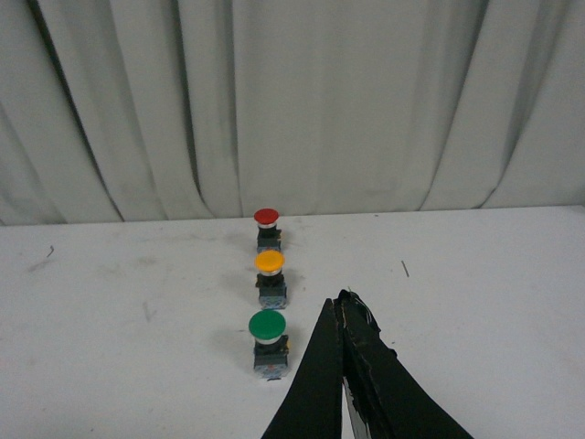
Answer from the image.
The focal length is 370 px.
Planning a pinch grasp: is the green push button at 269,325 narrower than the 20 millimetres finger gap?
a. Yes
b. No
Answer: b
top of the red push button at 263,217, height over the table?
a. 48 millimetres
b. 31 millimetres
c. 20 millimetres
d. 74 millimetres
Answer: d
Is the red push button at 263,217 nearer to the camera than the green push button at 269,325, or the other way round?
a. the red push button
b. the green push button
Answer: b
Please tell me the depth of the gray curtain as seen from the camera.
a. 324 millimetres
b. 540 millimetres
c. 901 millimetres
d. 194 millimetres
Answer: b
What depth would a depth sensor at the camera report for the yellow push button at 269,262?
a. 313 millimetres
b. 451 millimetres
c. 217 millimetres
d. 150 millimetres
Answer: b
